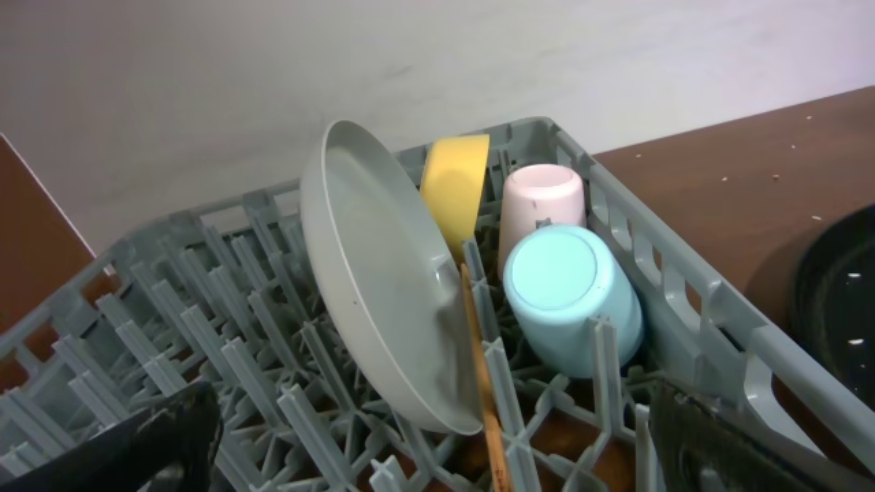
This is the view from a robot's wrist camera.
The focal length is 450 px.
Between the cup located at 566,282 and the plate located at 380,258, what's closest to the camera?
cup
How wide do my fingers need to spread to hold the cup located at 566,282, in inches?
2.4
